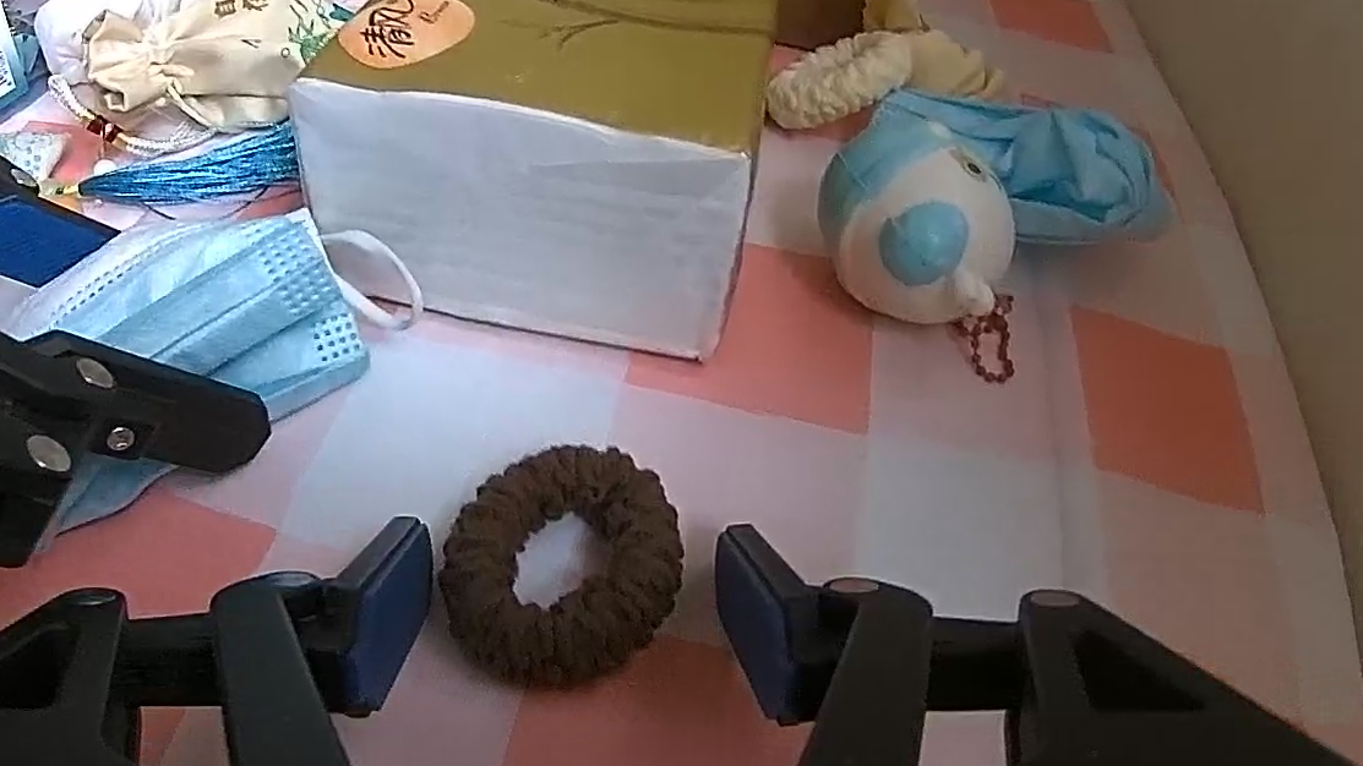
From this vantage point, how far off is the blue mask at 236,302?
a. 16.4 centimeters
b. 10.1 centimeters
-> a
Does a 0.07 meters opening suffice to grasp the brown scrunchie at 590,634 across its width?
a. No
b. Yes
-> b
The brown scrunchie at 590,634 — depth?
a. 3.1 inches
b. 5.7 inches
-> b
